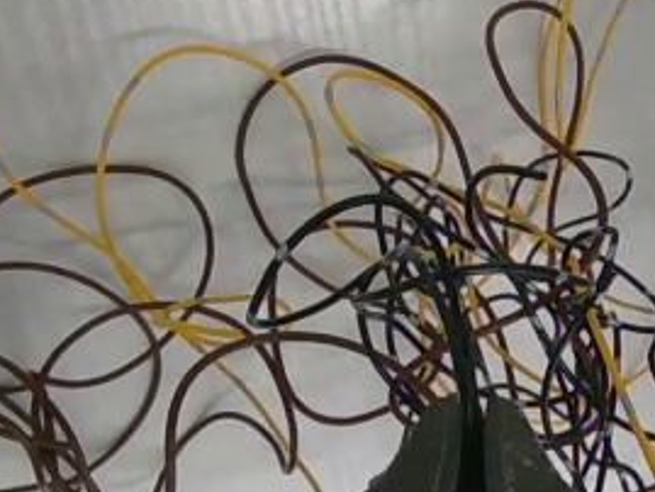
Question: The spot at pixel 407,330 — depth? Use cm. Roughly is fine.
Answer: I'd estimate 26 cm.

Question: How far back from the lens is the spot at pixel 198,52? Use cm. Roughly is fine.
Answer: Close to 23 cm.

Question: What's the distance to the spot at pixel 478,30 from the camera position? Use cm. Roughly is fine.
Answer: I'd estimate 24 cm.

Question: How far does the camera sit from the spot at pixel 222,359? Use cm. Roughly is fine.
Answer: About 26 cm from the camera.

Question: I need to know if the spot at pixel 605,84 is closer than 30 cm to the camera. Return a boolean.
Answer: True

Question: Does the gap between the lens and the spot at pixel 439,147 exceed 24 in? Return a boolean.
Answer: False

